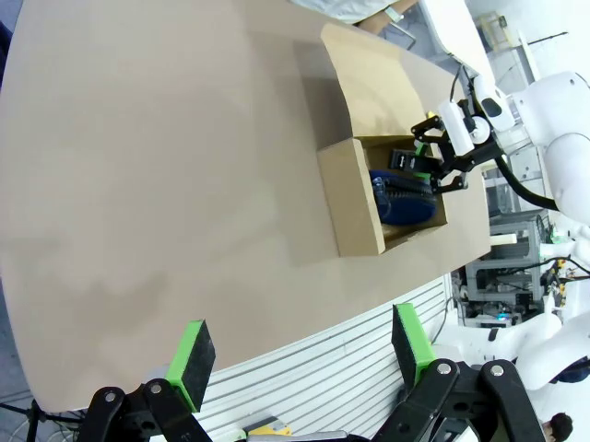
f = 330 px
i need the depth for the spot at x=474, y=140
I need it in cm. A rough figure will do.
42 cm.

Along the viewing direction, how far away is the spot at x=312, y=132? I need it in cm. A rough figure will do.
54 cm.

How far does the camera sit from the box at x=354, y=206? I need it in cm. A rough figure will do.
51 cm.

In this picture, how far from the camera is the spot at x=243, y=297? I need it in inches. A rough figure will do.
17 in.

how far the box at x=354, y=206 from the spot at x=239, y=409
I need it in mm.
423 mm.

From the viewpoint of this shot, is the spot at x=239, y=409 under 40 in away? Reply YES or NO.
YES.

